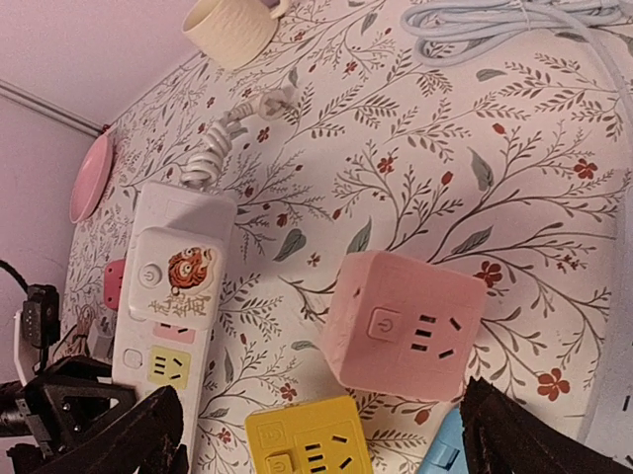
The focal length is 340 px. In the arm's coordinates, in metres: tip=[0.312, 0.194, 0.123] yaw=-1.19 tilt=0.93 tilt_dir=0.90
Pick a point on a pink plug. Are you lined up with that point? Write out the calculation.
Pink plug: pixel (406, 316)
Where the gripper would land, going straight down: (380, 390)
Gap right in the image ≈ 0.012 m
Gap up in the image ≈ 0.031 m
Image right, in the arm's axes = (cos(yaw), sin(yaw)) = (cos(-1.19), sin(-1.19)) = (0.372, -0.928)
Image up, in the arm's axes = (-sin(yaw), cos(yaw)) = (0.928, 0.372)
Move = gap right × image right + gap up × image up = 0.012 × (0.372, -0.928) + 0.031 × (0.928, 0.372) = (0.033, 0.000) m
Target = tip + move = (0.312, 0.194) + (0.033, 0.000) = (0.345, 0.194) m
Length of the move = √(0.033² + 0.000²) = 0.033 m
Lined up (within 0.02 m)? 0.033 ≥ 0.02, so no
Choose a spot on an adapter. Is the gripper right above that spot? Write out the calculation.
Adapter: pixel (311, 438)
Where the gripper would land, going straight down: (380, 390)
Gap right in the image ≈ -0.043 m
Gap up in the image ≈ -0.028 m
Image right, in the arm's axes = (cos(yaw), sin(yaw)) = (cos(-1.19), sin(-1.19)) = (0.372, -0.928)
Image up, in the arm's axes = (-sin(yaw), cos(yaw)) = (0.928, 0.372)
Move = gap right × image right + gap up × image up = -0.043 × (0.372, -0.928) + (-0.028) × (0.928, 0.372) = (-0.042, 0.029) m
Target = tip + move = (0.312, 0.194) + (-0.042, 0.029) = (0.270, 0.223) m
Length of the move = √((-0.042)² + 0.029²) = 0.051 m
Lined up (within 0.02 m)? 0.051 ≥ 0.02, so no
